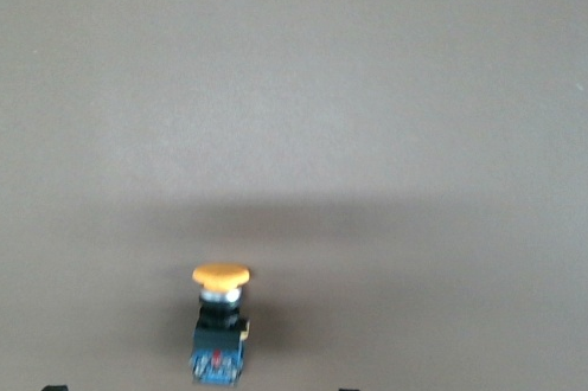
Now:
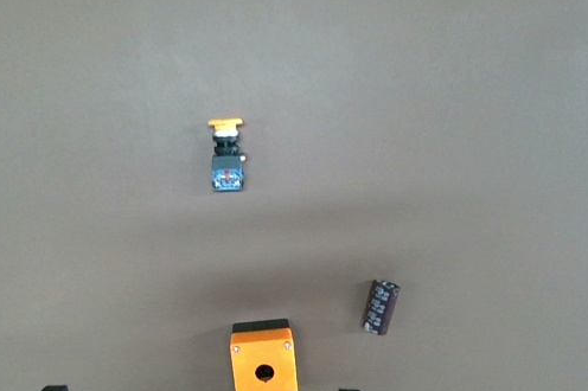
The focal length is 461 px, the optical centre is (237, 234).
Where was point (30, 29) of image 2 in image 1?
out of view
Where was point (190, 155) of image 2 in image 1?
[164, 311]
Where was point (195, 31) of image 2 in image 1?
[187, 123]
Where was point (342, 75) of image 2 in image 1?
[416, 213]
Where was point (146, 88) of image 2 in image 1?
[104, 202]
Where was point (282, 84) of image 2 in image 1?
[319, 218]
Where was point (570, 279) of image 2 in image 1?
out of view
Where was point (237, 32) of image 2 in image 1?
[255, 131]
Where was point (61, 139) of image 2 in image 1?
out of view
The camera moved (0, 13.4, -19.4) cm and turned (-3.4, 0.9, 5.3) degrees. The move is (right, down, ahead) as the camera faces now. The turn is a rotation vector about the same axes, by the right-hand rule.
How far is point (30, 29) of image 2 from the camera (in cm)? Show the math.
Match in image 1: out of view, so can't triangulate
Depth ≈ 51.5 cm
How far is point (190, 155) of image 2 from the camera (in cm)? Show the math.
Match in image 1: (164, 311)
Lens distortion: small
Without the rotation = (164, 311) rotated by (3.4, -0.9, -5.3) degrees = (163, 290)
Disparity in y = 290 - 155 = 135 px
Pixels from centre = 290 - 234 = 56 px
Depth = (focal length × move down - pixels from centre × move ahead) / disparity = (461 × 13.4 - 56 × (-19.4)) / 135 = (6177.4 - (-1086.4)) / 135 = 7263.8 / 135 = 53.8 cm
